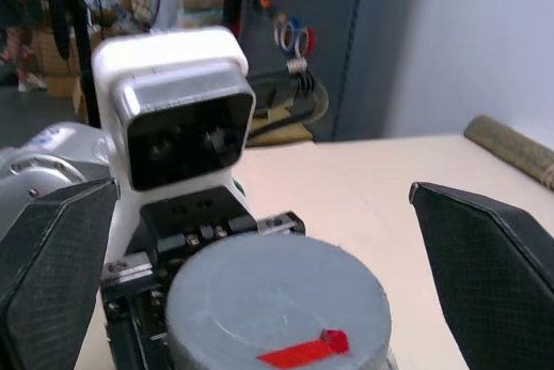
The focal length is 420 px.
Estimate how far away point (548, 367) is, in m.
0.06
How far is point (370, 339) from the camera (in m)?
0.08
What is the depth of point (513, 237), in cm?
6.8
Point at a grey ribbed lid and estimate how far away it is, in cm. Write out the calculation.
Location: (253, 296)
Edges: (168, 326), (389, 332)
Span in pixels = sqrt((389 - 168)^2 + (332 - 326)^2) = 221 px
Physical span ≈ 4.3 cm
Depth = focal length * physical span / span in pixels = 420 * 4.3 / 221 = 8.2 cm
